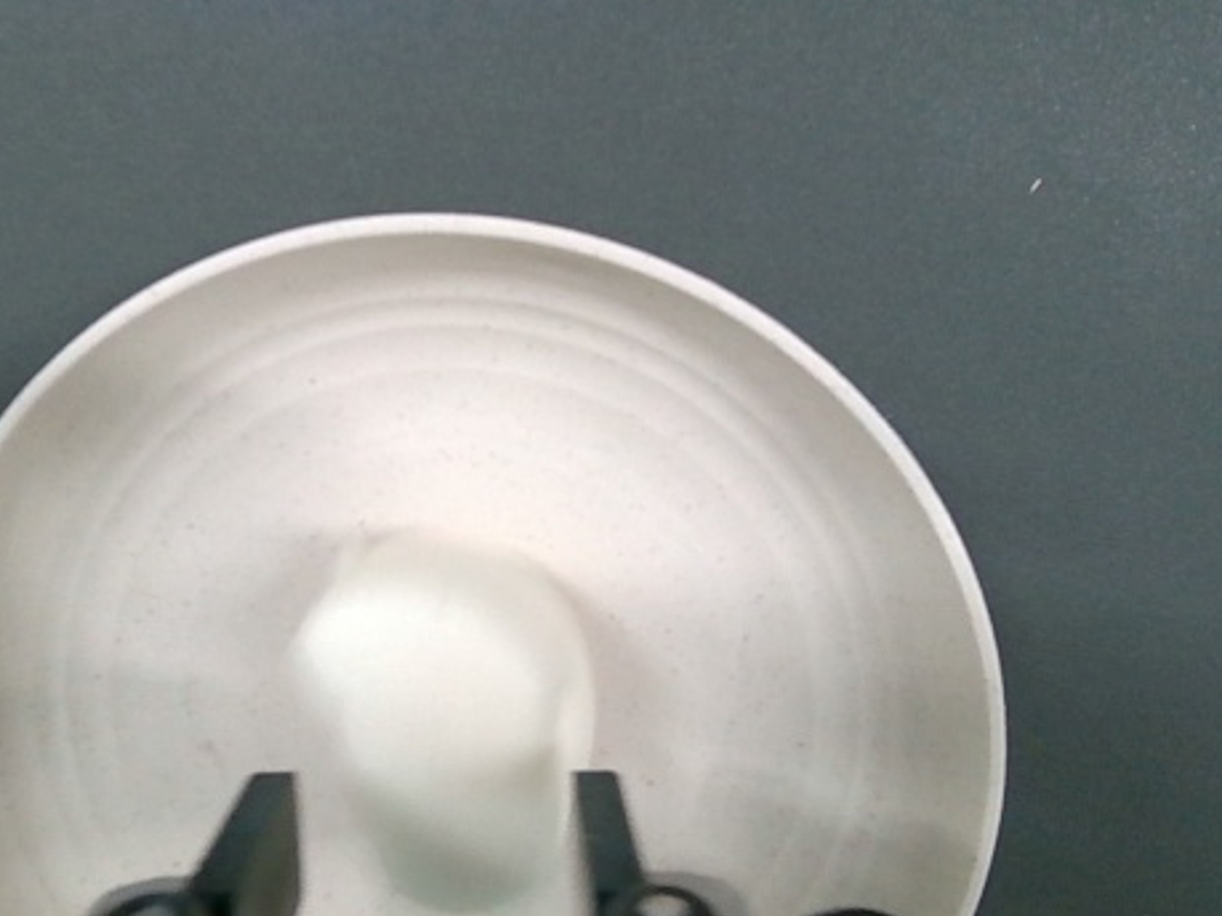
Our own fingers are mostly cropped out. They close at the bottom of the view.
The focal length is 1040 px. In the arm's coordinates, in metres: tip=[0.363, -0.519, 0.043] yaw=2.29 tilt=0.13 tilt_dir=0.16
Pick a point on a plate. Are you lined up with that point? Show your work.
Plate: pixel (541, 392)
Where the gripper would land: (457, 779)
Gap right in the picture ≈ 0.016 m
Gap up in the picture ≈ 0.071 m
Picture right, in the arm's axes = (cos(yaw), sin(yaw)) = (cos(2.29), sin(2.29)) = (-0.659, 0.752)
Picture up, in the arm's axes = (-sin(yaw), cos(yaw)) = (-0.752, -0.659)
Move = gap right × picture right + gap up × picture up = 0.016 × (-0.659, 0.752) + 0.071 × (-0.752, -0.659) = (-0.064, -0.035) m
Target = tip + move = (0.363, -0.519) + (-0.064, -0.035) = (0.299, -0.554) m
Length of the move = √((-0.064)² + (-0.035)²) = 0.073 m
Lined up (within 0.02 m)? 0.073 ≥ 0.02, so no
